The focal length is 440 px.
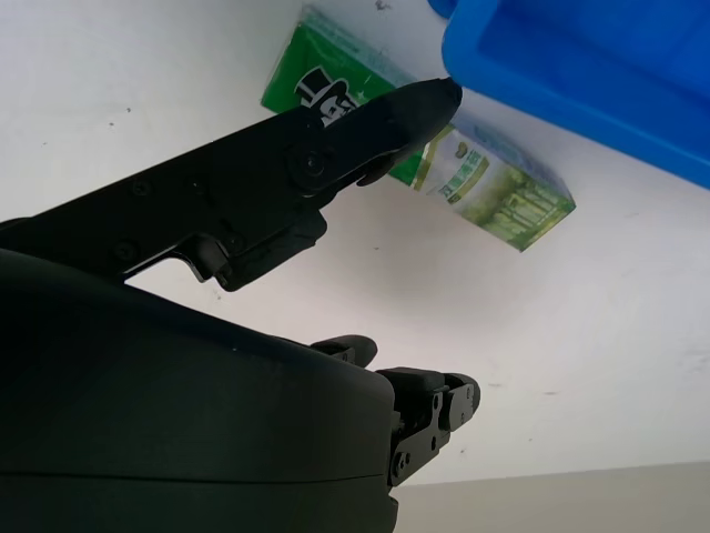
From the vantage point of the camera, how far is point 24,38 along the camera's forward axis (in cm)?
17.8

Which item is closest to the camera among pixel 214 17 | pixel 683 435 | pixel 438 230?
pixel 214 17

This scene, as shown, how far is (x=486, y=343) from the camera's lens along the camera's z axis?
0.32m

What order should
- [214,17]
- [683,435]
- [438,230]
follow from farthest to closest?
[683,435], [438,230], [214,17]

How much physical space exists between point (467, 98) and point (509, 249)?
9.8cm

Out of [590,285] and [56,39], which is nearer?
[56,39]

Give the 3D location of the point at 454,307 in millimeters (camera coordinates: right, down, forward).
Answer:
(60, 26, 293)

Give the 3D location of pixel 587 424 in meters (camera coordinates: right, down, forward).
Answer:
(0.210, 0.148, 0.407)

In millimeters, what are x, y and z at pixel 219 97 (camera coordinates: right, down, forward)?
(-65, -76, 194)

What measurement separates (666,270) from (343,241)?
0.20 m

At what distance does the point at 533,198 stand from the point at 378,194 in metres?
0.08

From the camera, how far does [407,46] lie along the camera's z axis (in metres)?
0.18

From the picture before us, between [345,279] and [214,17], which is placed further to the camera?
[345,279]

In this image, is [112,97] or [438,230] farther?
[438,230]

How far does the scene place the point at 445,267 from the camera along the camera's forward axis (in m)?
0.27

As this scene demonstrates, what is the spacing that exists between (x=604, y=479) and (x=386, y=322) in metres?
0.36

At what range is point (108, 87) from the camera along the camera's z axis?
19.1 centimetres

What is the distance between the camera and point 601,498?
49.4cm

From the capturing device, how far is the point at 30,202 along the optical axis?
23.8cm

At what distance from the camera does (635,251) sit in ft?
0.83

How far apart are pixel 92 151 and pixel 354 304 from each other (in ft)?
0.57

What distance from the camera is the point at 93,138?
20.9 cm

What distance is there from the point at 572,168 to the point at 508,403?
0.787 ft
